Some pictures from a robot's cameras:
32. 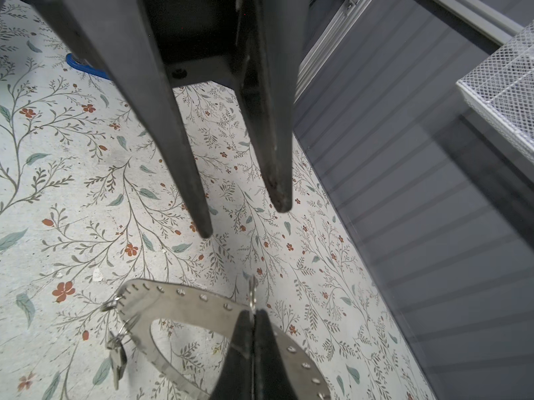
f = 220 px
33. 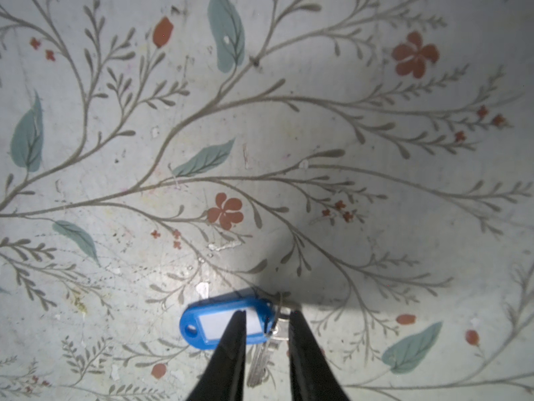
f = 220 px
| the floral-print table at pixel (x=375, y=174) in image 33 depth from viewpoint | 9 cm |
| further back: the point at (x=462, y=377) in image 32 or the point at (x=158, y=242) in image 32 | The point at (x=462, y=377) in image 32 |
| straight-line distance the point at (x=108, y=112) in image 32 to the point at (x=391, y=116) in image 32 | 64 cm |
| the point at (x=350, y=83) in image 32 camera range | 69 cm |
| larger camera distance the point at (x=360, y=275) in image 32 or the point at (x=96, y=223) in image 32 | The point at (x=360, y=275) in image 32 |
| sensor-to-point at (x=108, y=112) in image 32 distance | 37 cm |
